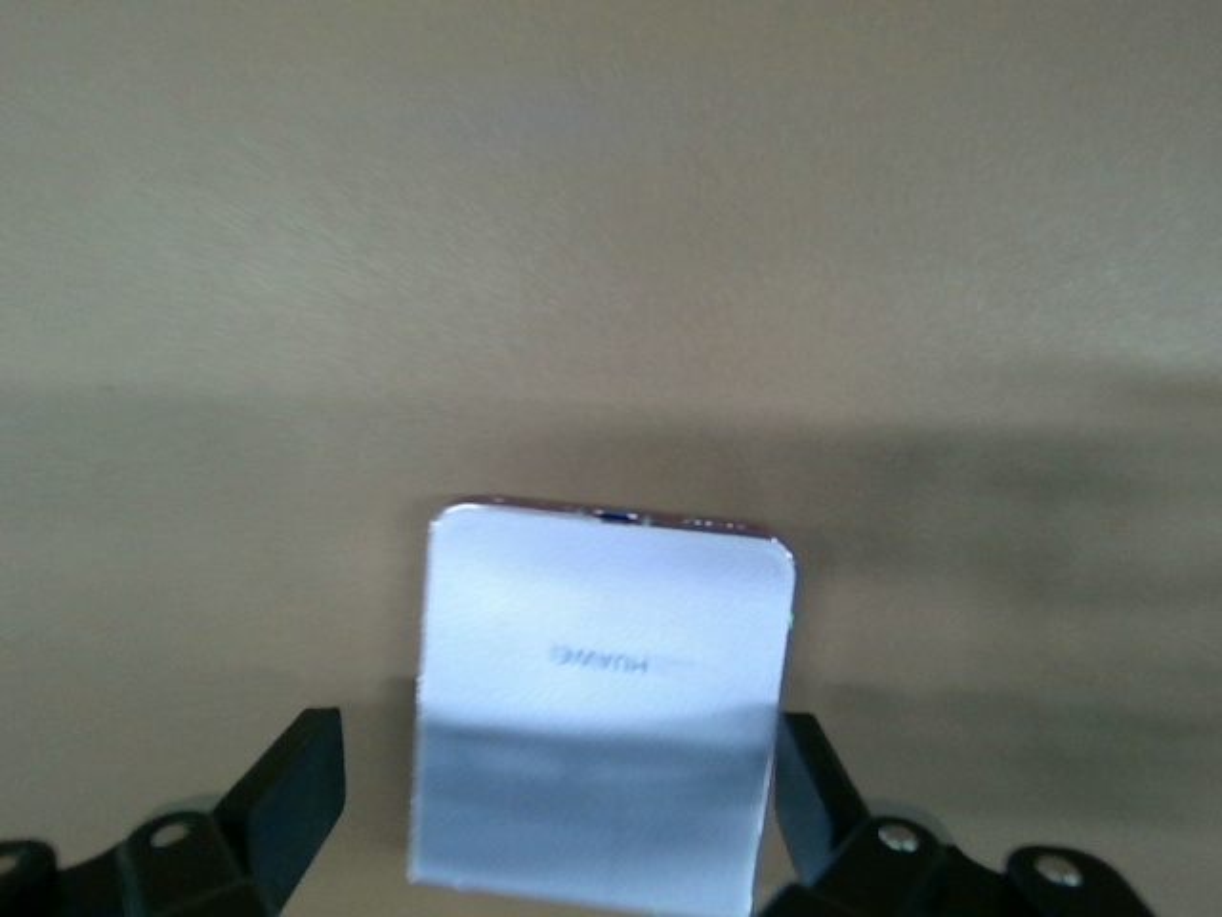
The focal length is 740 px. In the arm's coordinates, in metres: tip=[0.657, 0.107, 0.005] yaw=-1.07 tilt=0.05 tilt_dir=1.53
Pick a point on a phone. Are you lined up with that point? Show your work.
Phone: at (602, 698)
Going straight down, the gripper lands at: (567, 730)
Gap right in the image ~ 0.008 m
Gap up in the image ~ 0.010 m
Image right, in the arm's axes = (cos(yaw), sin(yaw)) = (cos(-1.07), sin(-1.07)) = (0.480, -0.877)
Image up, in the arm's axes = (-sin(yaw), cos(yaw)) = (0.877, 0.480)
Move = gap right * image right + gap up * image up = 0.008 * (0.480, -0.877) + 0.010 * (0.877, 0.480) = (0.013, -0.002) m
Goal = tip + move = (0.657, 0.107) + (0.013, -0.002) = (0.670, 0.105) m
Distance to move = sqrt(0.013**2 + (-0.002)**2) = 0.013 m
Lined up (within 0.02 m)? 0.013 < 0.02, so yes
